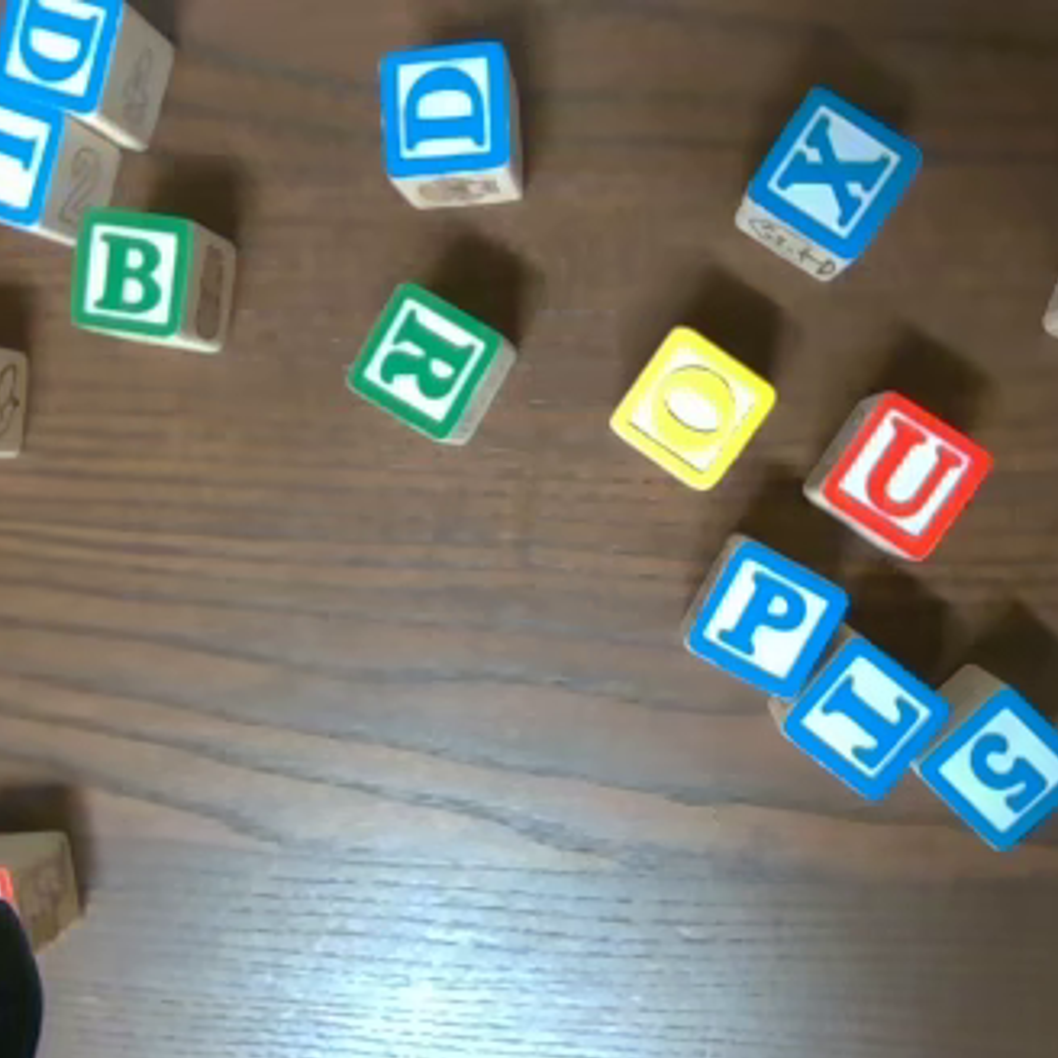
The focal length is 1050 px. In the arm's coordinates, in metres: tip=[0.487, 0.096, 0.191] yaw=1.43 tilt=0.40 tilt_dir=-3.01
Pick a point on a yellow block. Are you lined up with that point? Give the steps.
Yellow block: at (698, 404)
Spot straight below the gripper: (608, 670)
Error right in the image ≈ 0.023 m
Error up in the image ≈ 0.069 m
Image right, in the arm's axes = (cos(yaw), sin(yaw)) = (cos(1.43), sin(1.43)) = (0.140, 0.990)
Image up, in the arm's axes = (-sin(yaw), cos(yaw)) = (-0.990, 0.140)
Move = error right × image right + error up × image up = 0.023 × (0.140, 0.990) + 0.069 × (-0.990, 0.140) = (-0.065, 0.032) m
Goal = tip + move = (0.487, 0.096) + (-0.065, 0.032) = (0.422, 0.128) m
Distance to move = √((-0.065)² + 0.032²) = 0.072 m
Lined up (within 0.02 m)? 0.072 ≥ 0.02, so no
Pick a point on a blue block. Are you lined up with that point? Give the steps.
Blue block: at (840, 166)
Spot straight below the gripper: (608, 670)
Error right in the image ≈ 0.054 m
Error up in the image ≈ 0.123 m
Image right, in the arm's axes = (cos(yaw), sin(yaw)) = (cos(1.43), sin(1.43)) = (0.140, 0.990)
Image up, in the arm's axes = (-sin(yaw), cos(yaw)) = (-0.990, 0.140)
Move = error right × image right + error up × image up = 0.054 × (0.140, 0.990) + 0.123 × (-0.990, 0.140) = (-0.114, 0.071) m
Goal = tip + move = (0.487, 0.096) + (-0.114, 0.071) = (0.373, 0.167) m
Distance to move = √((-0.114)² + 0.071²) = 0.134 m
Lined up (within 0.02 m)? 0.134 ≥ 0.02, so no
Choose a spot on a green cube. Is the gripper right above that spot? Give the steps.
Green cube: at (430, 369)
Spot straight below the gripper: (608, 670)
Error right in the image ≈ -0.042 m
Error up in the image ≈ 0.078 m
Image right, in the arm's axes = (cos(yaw), sin(yaw)) = (cos(1.43), sin(1.43)) = (0.140, 0.990)
Image up, in the arm's axes = (-sin(yaw), cos(yaw)) = (-0.990, 0.140)
Move = error right × image right + error up × image up = -0.042 × (0.140, 0.990) + 0.078 × (-0.990, 0.140) = (-0.083, -0.031) m
Goal = tip + move = (0.487, 0.096) + (-0.083, -0.031) = (0.404, 0.065) m
Distance to move = √((-0.083)² + (-0.031)²) = 0.089 m
Lined up (within 0.02 m)? 0.089 ≥ 0.02, so no
